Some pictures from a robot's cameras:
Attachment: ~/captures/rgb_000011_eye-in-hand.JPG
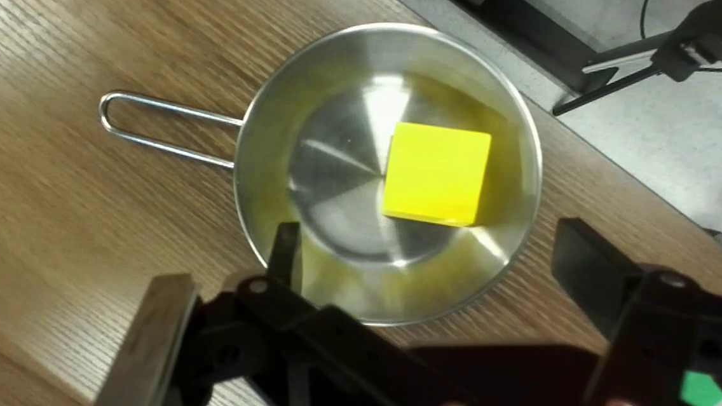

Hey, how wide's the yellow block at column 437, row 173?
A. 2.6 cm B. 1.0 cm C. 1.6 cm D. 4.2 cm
D
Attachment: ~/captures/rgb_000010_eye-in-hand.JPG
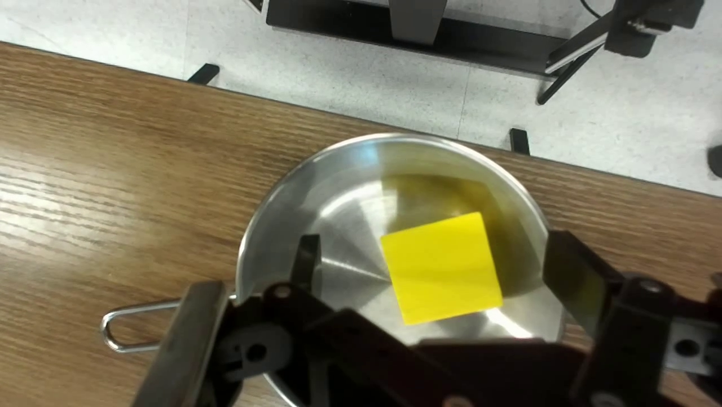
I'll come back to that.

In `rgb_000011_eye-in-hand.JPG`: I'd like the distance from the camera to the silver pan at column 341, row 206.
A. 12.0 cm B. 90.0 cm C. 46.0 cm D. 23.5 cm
D
